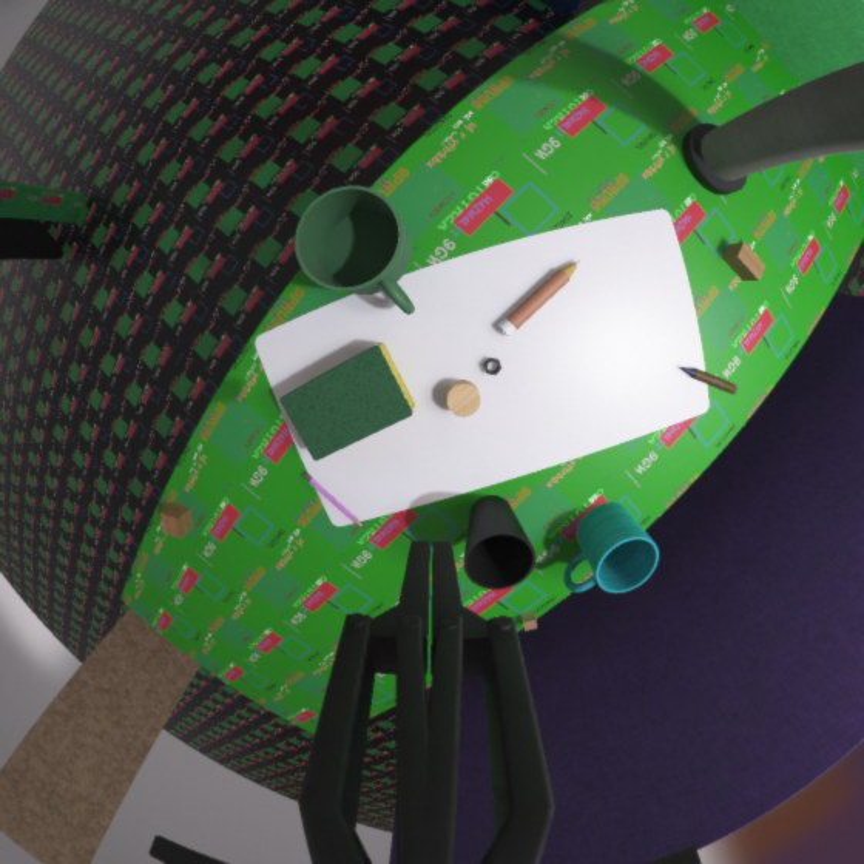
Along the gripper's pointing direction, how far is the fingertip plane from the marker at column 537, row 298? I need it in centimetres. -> About 25.1 cm, forward only.
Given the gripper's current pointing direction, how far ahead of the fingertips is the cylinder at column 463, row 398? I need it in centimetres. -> Approx. 24.3 cm.
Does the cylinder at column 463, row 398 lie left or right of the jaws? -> Right, that's it.
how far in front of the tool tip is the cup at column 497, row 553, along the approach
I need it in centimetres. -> Approx. 22.0 cm.
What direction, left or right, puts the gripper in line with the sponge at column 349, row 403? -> For the sponge at column 349, row 403, it's left.
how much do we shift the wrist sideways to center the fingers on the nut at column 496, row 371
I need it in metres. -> From here, 0.062 m to the right.
